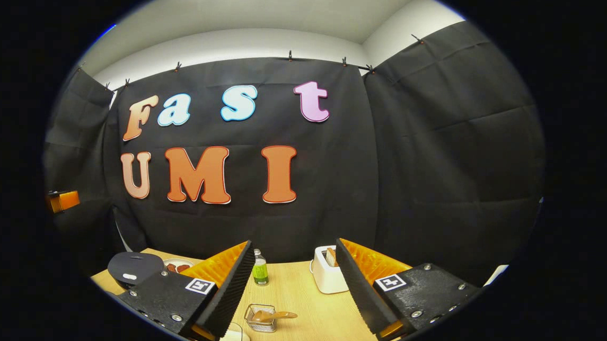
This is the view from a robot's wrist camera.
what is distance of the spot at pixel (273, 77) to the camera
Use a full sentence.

The z-distance from the camera to the spot at pixel (273, 77) is 0.812m.

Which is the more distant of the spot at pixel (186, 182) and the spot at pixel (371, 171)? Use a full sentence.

Out of the spot at pixel (186, 182) and the spot at pixel (371, 171), the one further from the camera is the spot at pixel (371, 171).

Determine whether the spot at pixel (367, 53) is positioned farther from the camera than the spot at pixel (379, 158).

yes

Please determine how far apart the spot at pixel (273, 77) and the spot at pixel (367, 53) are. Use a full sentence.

Measured in 3D, the distance from the spot at pixel (273, 77) to the spot at pixel (367, 53) is 1.497m.

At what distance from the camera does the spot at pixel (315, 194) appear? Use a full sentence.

Looking through the camera, the spot at pixel (315, 194) is about 0.810m away.

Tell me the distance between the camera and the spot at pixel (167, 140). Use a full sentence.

The range from the camera to the spot at pixel (167, 140) is 0.689m.

